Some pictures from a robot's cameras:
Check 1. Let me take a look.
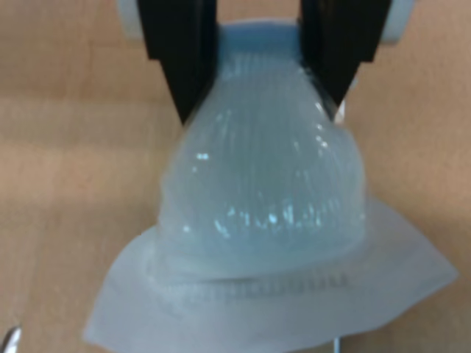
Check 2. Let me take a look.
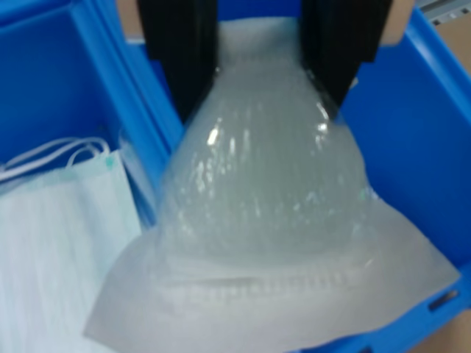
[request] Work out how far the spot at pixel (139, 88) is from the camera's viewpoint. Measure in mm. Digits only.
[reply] 208
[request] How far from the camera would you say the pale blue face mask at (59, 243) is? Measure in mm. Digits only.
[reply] 281
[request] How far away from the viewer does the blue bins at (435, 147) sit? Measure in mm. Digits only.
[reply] 255
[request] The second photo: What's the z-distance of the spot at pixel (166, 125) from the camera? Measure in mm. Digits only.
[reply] 204
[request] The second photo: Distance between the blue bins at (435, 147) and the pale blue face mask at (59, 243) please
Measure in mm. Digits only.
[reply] 228
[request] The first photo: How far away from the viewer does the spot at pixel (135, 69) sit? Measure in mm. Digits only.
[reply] 135
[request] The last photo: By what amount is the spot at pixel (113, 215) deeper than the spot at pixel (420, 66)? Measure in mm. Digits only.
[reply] 52
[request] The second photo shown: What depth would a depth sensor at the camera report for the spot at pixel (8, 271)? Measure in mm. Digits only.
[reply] 270
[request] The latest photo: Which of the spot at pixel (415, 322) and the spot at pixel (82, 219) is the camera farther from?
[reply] spot at pixel (82, 219)
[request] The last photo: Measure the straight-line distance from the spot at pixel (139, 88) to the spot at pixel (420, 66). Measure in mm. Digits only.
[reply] 146
